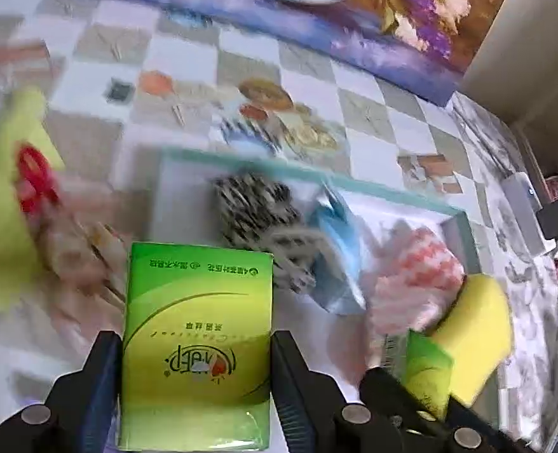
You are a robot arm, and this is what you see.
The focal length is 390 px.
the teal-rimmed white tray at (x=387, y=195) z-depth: 13 inches
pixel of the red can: Not in frame
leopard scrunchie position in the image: (x=250, y=202)
